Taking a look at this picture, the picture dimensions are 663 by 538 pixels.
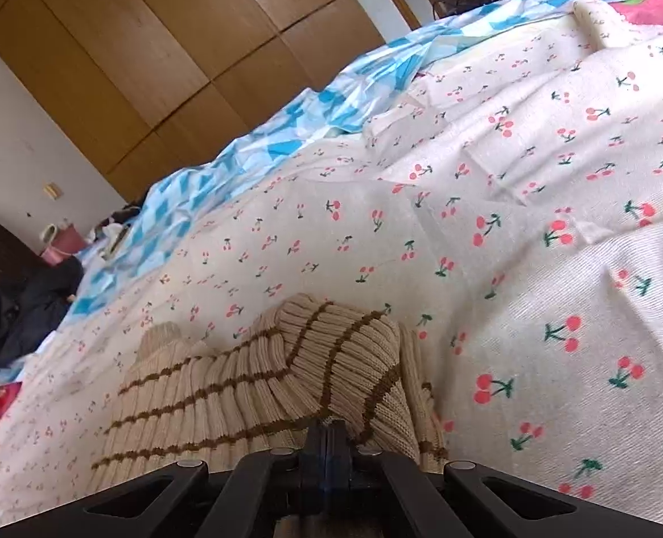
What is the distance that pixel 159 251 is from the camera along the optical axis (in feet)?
2.167

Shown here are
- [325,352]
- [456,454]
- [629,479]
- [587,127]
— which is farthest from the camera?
[587,127]

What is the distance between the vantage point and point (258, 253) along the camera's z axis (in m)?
0.371

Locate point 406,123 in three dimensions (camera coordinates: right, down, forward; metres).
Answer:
(0.074, -0.149, 0.410)

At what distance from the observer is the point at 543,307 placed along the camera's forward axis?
144 millimetres

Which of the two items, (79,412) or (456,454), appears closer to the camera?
(456,454)

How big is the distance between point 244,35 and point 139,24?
22.70 inches

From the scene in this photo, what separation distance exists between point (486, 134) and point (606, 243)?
0.608ft

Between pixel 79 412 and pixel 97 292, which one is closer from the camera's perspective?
pixel 79 412

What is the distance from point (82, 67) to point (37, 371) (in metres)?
2.025

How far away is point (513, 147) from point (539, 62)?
19.4 centimetres

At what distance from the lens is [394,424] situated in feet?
0.422

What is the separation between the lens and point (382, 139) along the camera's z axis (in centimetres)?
43.8

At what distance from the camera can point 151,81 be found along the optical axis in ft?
6.503

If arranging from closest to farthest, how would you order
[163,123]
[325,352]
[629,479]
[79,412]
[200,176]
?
[629,479]
[325,352]
[79,412]
[200,176]
[163,123]

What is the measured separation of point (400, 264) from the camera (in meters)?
0.238

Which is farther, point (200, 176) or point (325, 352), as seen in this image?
point (200, 176)

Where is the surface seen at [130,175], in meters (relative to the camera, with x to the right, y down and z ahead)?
(-1.168, -0.579, 2.257)

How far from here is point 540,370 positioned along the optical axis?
0.433ft

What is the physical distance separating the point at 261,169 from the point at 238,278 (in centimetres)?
29.1

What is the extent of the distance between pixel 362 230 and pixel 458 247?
0.314ft

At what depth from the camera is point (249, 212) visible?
1.299ft

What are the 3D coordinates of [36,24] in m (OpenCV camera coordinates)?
(-1.665, -1.486, 1.697)
